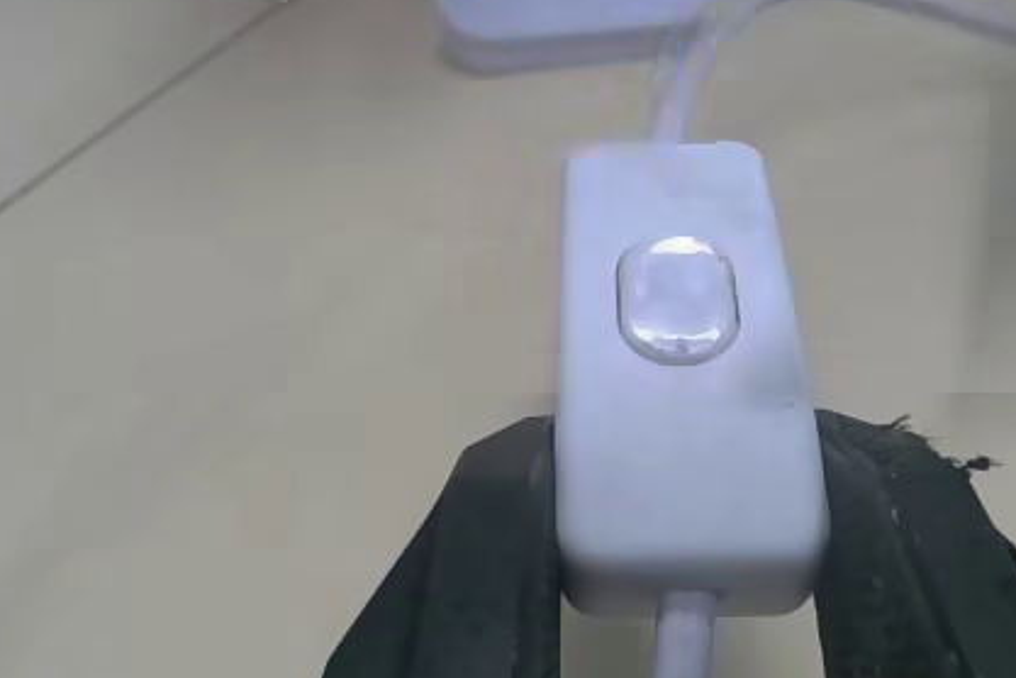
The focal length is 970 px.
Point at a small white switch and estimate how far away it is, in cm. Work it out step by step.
Pixel: (678, 310)
Edges: (621, 305), (735, 297)
Apparent size = sqrt((735 - 621)^2 + (305 - 297)^2) = 114 px
True size: about 1.1 cm
Depth = focal length * true size / apparent size = 970 * 1.1 / 114 = 9.4 cm
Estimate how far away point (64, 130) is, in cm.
24.9
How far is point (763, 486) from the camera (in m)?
0.081
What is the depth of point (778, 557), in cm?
7.9
